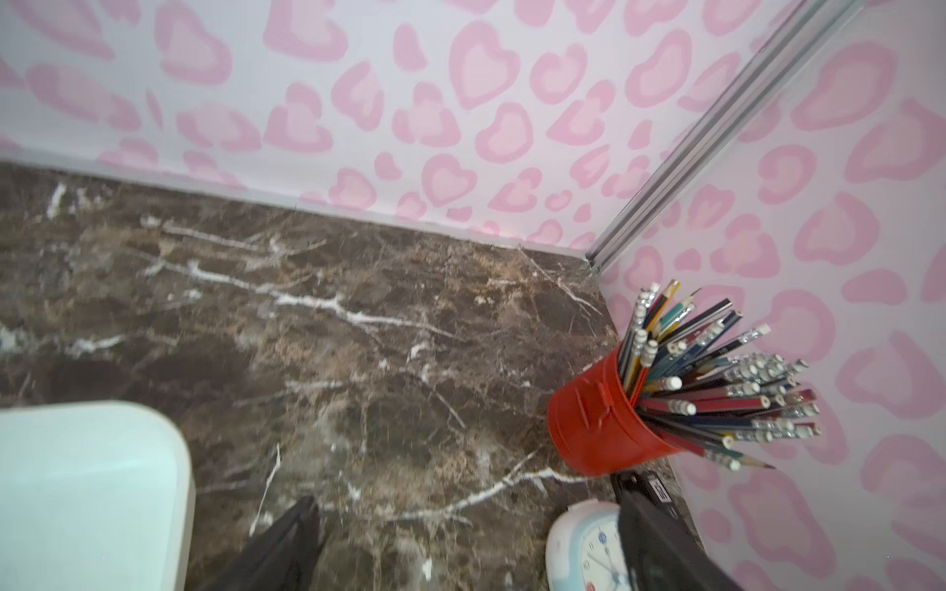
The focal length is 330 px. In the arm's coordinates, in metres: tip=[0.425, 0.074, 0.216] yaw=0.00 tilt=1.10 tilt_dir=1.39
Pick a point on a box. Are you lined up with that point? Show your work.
Box: pixel (87, 491)
Spot straight below the gripper: (384, 519)
Offset right in the picture ≈ -0.187 m
Offset up in the picture ≈ 0.010 m
Picture right, in the arm's axes = (cos(yaw), sin(yaw)) = (cos(0.00), sin(0.00)) = (1.000, 0.000)
Picture up, in the arm's axes = (-sin(yaw), cos(yaw)) = (0.000, 1.000)
Move = offset right × picture right + offset up × picture up = -0.187 × (1.000, 0.000) + 0.010 × (0.000, 1.000) = (-0.187, 0.010) m
New position = tip + move = (0.425, 0.074) + (-0.187, 0.010) = (0.238, 0.084) m
Distance to move = √((-0.187)² + 0.010²) = 0.187 m
Lined up (within 0.02 m)? 0.187 ≥ 0.02, so no
